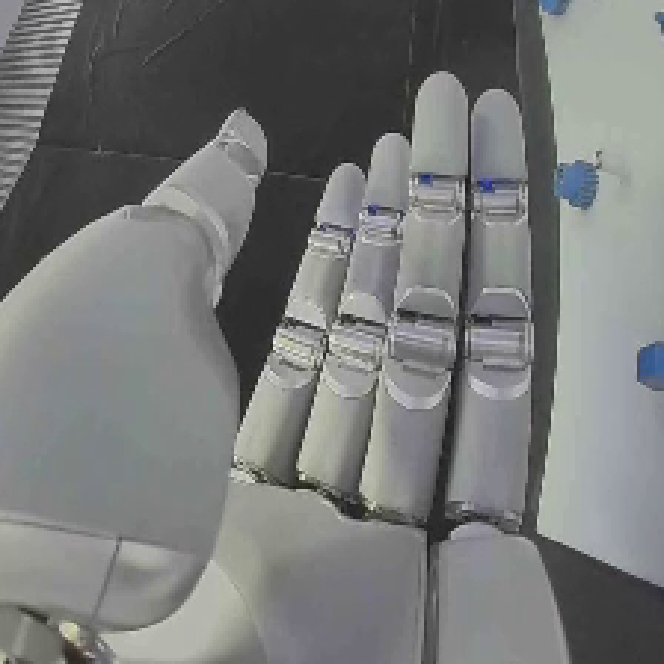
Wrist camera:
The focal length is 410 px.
Between point (191, 42) and point (549, 117), the one that lies farther from the camera is point (191, 42).
The camera depth at point (7, 111) is one hundred centimetres.
Along the camera's viewing axis, point (125, 128) is eighty-five centimetres out.
Point (191, 42) and point (274, 69) sit about twenty-six centimetres from each other.
Seen from the camera, point (37, 57) lies at a depth of one hundred two centimetres.
Point (120, 84) and point (7, 111) are sixty centimetres apart.
